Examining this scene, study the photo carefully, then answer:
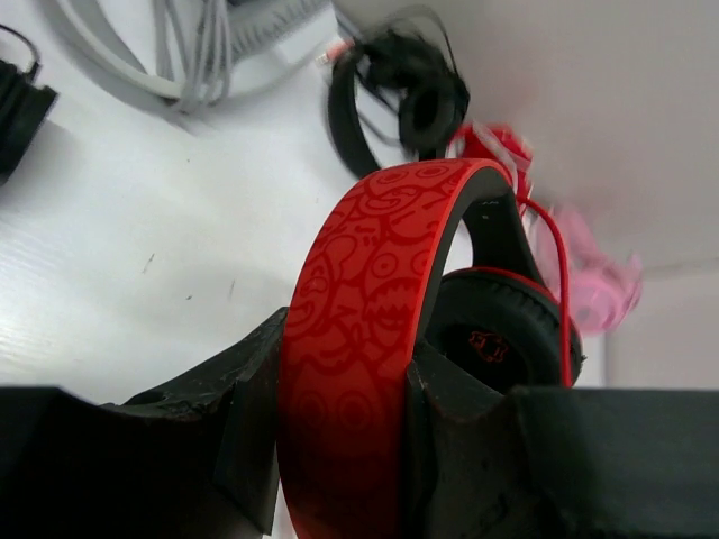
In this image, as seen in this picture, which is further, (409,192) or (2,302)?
(2,302)

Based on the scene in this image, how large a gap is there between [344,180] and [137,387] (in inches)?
10.55

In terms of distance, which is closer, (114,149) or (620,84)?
(114,149)

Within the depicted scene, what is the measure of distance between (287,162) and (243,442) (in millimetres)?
358

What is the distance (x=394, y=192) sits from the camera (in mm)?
120

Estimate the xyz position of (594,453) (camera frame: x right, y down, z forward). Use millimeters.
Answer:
(16, 13, 30)

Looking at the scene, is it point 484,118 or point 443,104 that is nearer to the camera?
point 443,104

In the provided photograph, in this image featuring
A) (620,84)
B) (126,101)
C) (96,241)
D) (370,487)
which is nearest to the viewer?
(370,487)

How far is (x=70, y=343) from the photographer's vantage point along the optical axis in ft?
0.88

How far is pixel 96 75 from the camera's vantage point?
0.30m

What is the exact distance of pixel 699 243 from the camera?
733 mm

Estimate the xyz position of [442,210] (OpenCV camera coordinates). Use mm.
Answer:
(20, -15, 108)

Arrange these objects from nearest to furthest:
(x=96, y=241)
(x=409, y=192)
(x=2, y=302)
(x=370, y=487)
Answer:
(x=370, y=487) < (x=409, y=192) < (x=2, y=302) < (x=96, y=241)

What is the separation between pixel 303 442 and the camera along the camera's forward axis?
0.10 metres

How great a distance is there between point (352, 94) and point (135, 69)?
19.5 centimetres

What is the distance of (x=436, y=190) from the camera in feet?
0.38

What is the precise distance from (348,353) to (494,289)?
12.0 cm

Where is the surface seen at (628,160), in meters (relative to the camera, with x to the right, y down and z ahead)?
(0.377, -0.159, 0.612)

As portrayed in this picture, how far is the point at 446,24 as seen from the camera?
0.50 meters

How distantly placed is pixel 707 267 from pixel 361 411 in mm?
919

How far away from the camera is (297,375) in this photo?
0.10 metres

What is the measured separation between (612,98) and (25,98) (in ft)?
1.91

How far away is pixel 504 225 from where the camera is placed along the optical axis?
188 millimetres
